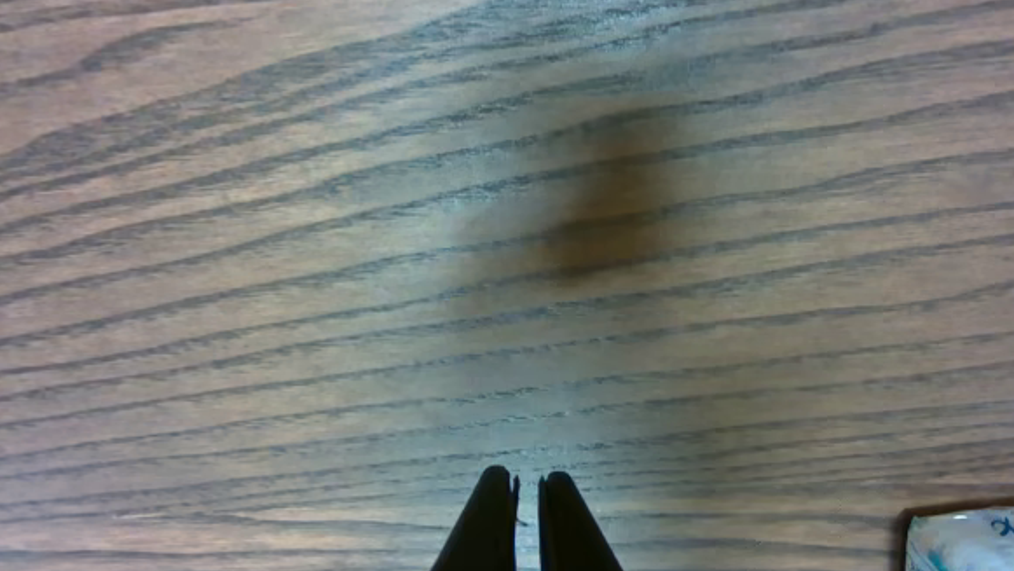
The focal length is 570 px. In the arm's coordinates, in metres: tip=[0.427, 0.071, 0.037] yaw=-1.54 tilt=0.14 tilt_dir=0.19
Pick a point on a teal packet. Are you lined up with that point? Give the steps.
Teal packet: pixel (1004, 556)
Where the gripper would land: (547, 385)
Gap right in the image ≈ 0.099 m
Gap up in the image ≈ -0.029 m
Image right, in the arm's axes = (cos(yaw), sin(yaw)) = (cos(-1.54), sin(-1.54)) = (0.031, -1.000)
Image up, in the arm's axes = (-sin(yaw), cos(yaw)) = (1.000, 0.031)
Move = gap right × image right + gap up × image up = 0.099 × (0.031, -1.000) + (-0.029) × (1.000, 0.031) = (-0.026, -0.100) m
Goal = tip + move = (0.427, 0.071) + (-0.026, -0.100) = (0.401, -0.029) m
Distance to move = √((-0.026)² + (-0.100)²) = 0.103 m
Lined up (within 0.02 m)? 0.103 ≥ 0.02, so no
